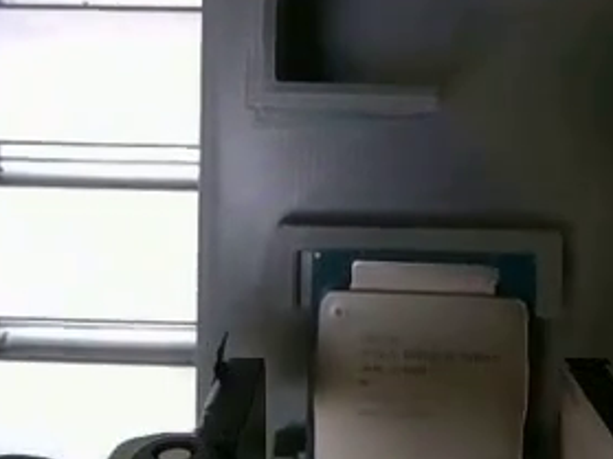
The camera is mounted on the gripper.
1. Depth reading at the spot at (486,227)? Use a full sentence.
The spot at (486,227) sits 7.2 in from the camera.
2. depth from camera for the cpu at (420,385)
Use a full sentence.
The estimated depth of the cpu at (420,385) from the camera is 6.9 in.
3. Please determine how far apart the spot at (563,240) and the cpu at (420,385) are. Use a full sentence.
Taking depth into account, the spot at (563,240) and the cpu at (420,385) are 1.7 in apart.
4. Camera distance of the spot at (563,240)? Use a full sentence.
The range from the camera to the spot at (563,240) is 7.2 in.
